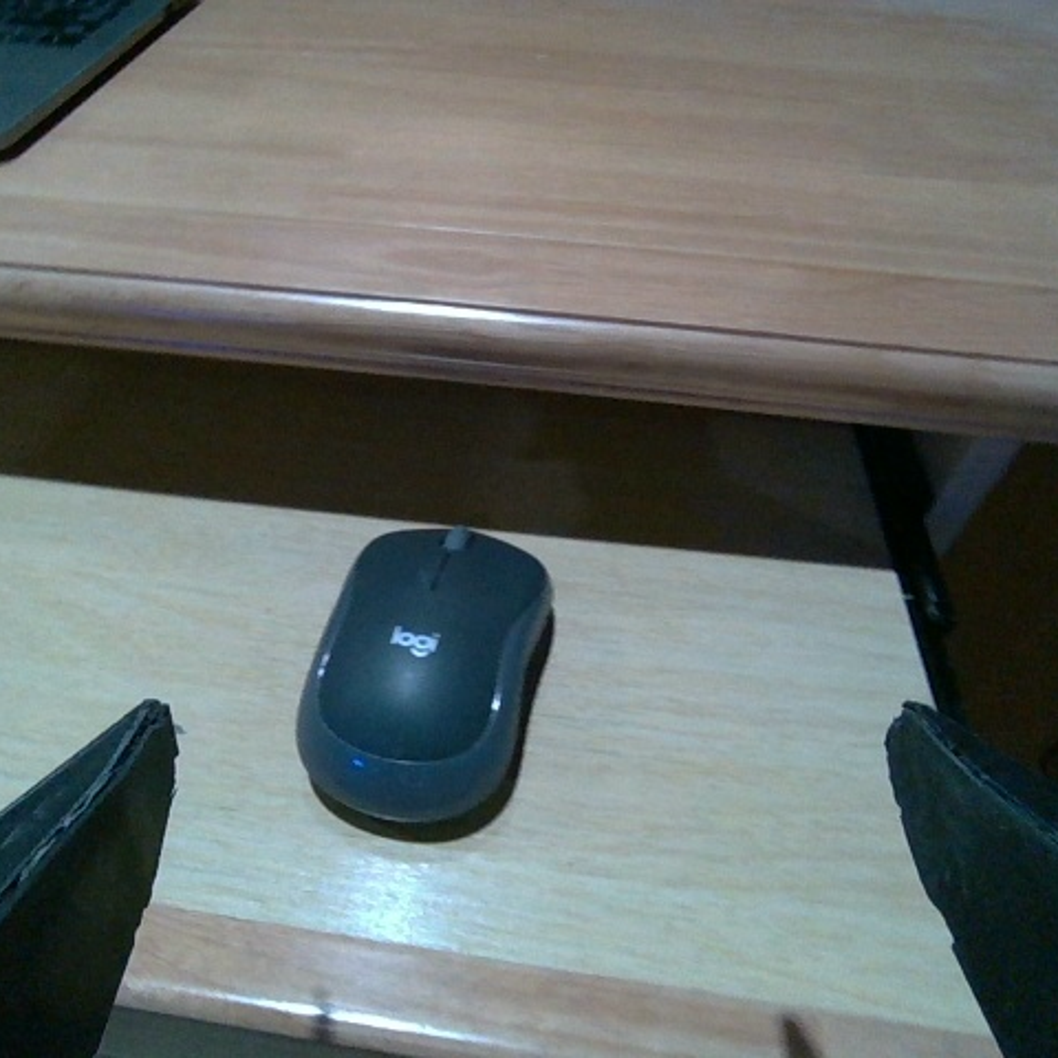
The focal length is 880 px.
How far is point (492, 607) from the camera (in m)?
0.224
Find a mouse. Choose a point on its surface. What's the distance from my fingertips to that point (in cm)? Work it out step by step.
Where the fingertips would meet: at (521, 736), depth ~ 10.0 cm
Mouse: at (415, 684), depth ~ 20.6 cm
Forward = object depth - fingertip depth = 20.6 - 10.0 = 10.6 cm
Right of the fingertips ~ -1.7 cm
Down from the fingertips ~ 1.2 cm
Distance = sqrt(forward**2 + right**2 + down**2) = sqrt(10.6**2 + (-1.7)**2 + 1.2**2) = 10.8 cm
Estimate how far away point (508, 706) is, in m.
0.214
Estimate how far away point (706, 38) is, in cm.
40.7
